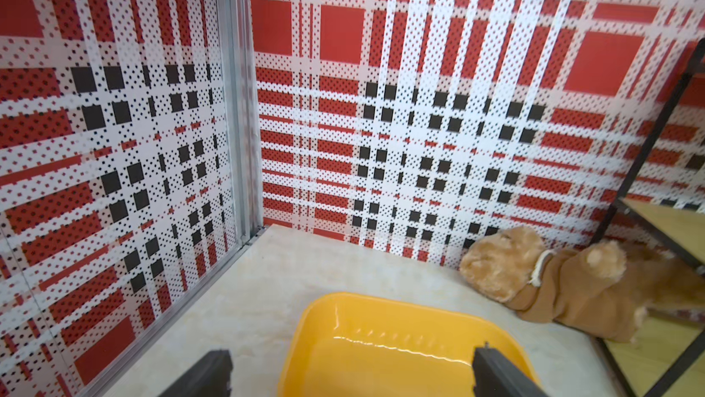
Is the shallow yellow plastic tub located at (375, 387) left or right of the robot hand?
Right
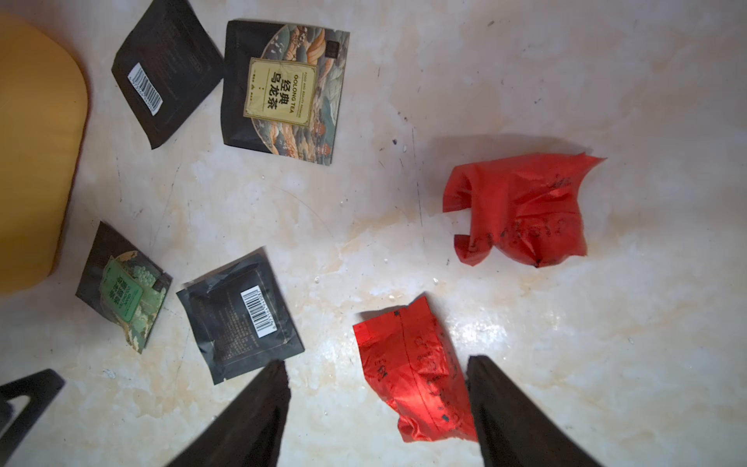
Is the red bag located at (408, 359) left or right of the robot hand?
Right
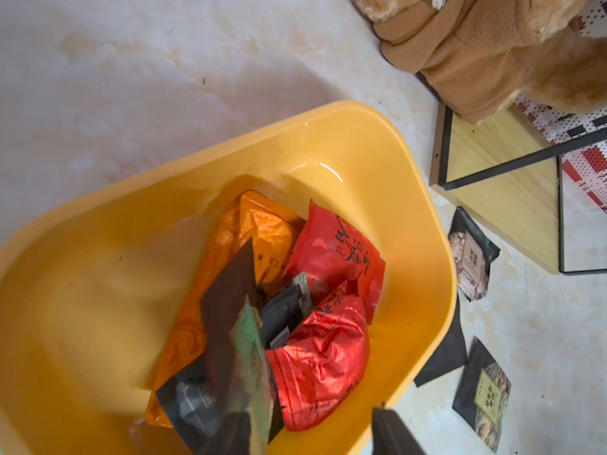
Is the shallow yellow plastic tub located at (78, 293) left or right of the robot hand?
Left
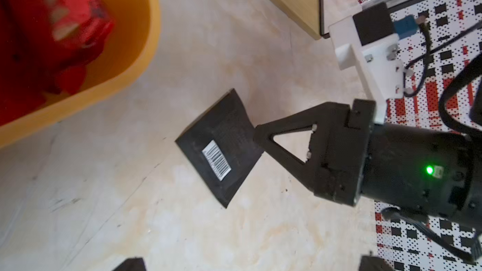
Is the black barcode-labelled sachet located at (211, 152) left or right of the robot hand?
Left
